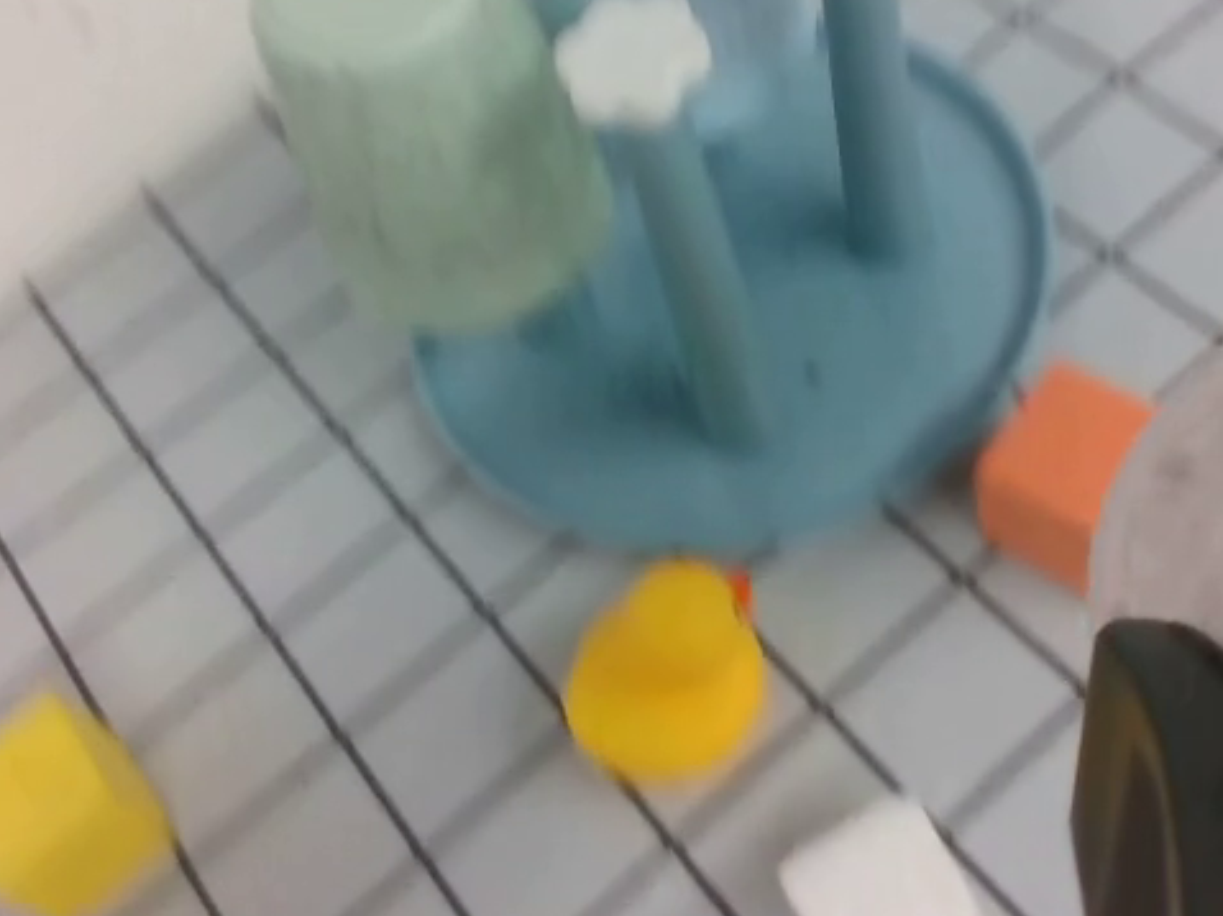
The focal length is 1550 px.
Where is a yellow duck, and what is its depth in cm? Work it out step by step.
Pixel: (671, 679)
Endpoints: (636, 582), (693, 782)
Size in pixels = sqrt((693 - 636)**2 + (782 - 582)**2) = 208 px
Actual size ~ 5.1 cm
Distance = focal length * actual size / size in pixels = 1550 * 5.1 / 208 = 38.0 cm
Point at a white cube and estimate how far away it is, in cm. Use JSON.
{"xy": [886, 884], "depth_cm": 33.1}
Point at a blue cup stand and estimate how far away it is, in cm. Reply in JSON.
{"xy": [963, 318], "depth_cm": 44.2}
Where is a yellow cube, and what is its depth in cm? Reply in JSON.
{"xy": [57, 804], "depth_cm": 38.3}
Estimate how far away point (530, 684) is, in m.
0.411
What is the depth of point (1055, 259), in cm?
44.7
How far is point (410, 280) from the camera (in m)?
0.393
